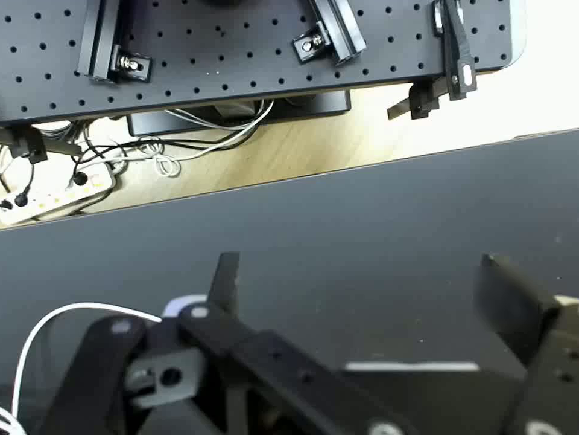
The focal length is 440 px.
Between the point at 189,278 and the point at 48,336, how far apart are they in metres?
0.171

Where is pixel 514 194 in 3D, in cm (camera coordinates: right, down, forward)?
(25.2, -2.5, 50.3)

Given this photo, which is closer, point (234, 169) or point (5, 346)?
point (5, 346)

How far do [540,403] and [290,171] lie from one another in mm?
1248

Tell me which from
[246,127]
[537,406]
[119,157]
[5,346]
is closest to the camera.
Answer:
[537,406]

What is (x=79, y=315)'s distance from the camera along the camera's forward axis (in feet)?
1.600

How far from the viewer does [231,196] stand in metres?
0.484

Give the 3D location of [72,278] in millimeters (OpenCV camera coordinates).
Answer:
(-239, 67, 483)

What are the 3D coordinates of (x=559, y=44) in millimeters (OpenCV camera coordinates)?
(780, -501, 1303)

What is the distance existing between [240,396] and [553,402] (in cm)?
5.9

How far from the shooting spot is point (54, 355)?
0.490 meters

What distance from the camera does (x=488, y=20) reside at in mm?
533

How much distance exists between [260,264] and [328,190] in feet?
0.365

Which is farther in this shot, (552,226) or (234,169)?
(234,169)

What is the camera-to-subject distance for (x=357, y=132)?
1.314 metres

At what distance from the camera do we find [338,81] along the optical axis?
1.703ft

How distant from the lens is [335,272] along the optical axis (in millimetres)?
500

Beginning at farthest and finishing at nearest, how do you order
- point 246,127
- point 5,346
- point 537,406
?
point 246,127
point 5,346
point 537,406

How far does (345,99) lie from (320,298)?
2.739ft

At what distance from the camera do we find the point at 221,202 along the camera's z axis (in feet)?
1.589

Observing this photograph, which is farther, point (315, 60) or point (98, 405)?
point (315, 60)

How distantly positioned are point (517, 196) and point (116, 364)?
1.661ft

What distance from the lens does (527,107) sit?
1318 millimetres
